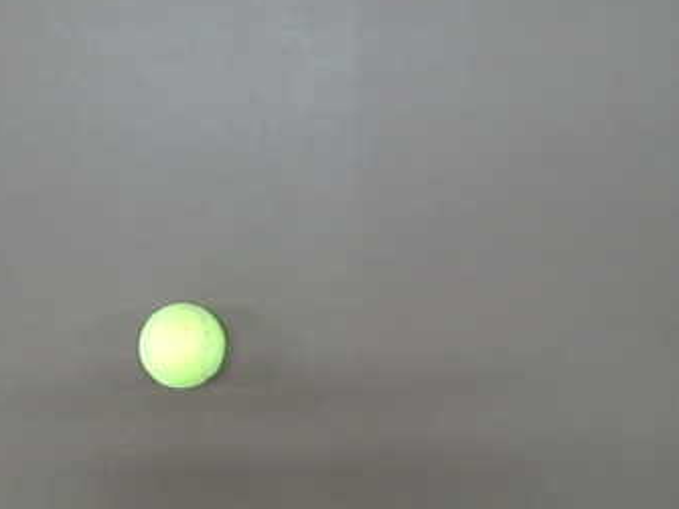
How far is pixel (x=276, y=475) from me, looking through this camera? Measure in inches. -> 25.9 in
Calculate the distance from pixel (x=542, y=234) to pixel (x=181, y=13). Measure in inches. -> 13.5 in
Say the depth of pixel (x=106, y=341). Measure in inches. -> 25.1 in
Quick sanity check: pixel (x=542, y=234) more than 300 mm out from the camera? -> Yep
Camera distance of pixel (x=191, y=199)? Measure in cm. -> 63.4 cm
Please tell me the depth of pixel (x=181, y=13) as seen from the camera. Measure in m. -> 0.622 m
